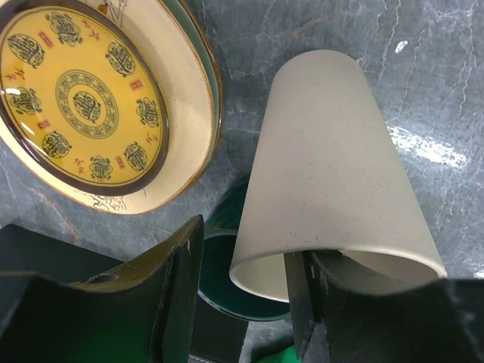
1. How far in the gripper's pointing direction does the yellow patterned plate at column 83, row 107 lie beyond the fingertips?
0.115 m.
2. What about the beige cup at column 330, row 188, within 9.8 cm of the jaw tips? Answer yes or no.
Yes.
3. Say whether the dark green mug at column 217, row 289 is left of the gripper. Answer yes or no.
Yes.
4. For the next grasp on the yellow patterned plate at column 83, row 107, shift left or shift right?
Left.
